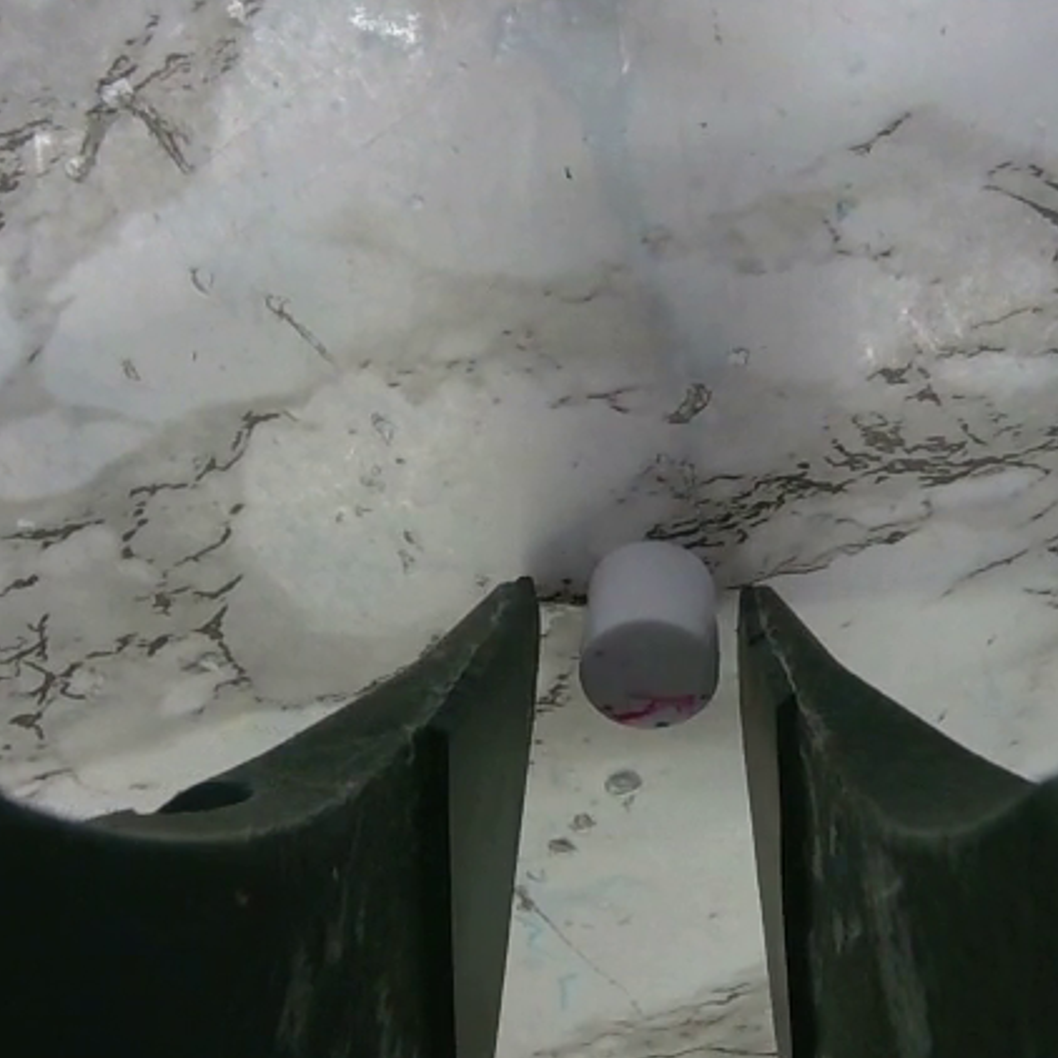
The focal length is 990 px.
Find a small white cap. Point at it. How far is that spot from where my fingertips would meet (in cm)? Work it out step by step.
Where the fingertips would meet: pixel (636, 610), depth ≈ 14.9 cm
Small white cap: pixel (648, 668), depth ≈ 13.7 cm
Ahead = object depth − fingertip depth = 13.7 − 14.9 = -1.2 cm
Right of the fingertips ≈ 0.2 cm
Down from the fingertips ≈ 0.7 cm
Total distance = √(ahead² + right² + down²) = √((-1.2)² + 0.2² + 0.7²) = 1.4 cm
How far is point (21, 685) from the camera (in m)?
0.17
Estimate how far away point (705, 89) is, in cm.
12.2
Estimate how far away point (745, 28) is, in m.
0.12
